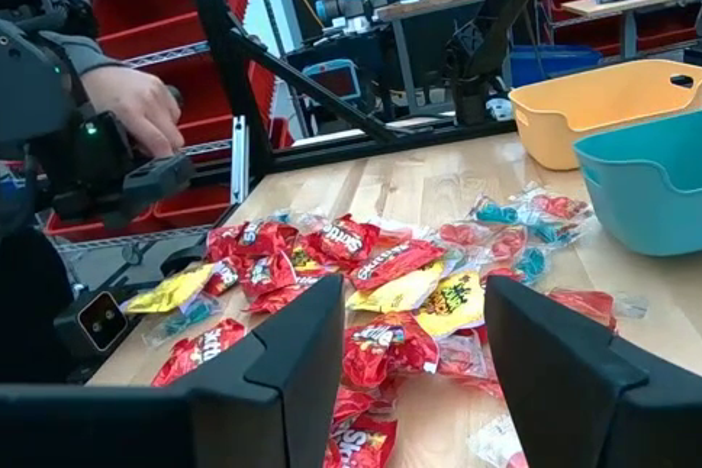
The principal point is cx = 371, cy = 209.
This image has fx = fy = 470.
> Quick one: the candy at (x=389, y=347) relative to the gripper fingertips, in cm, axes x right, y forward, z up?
0.1, 18.2, -6.6
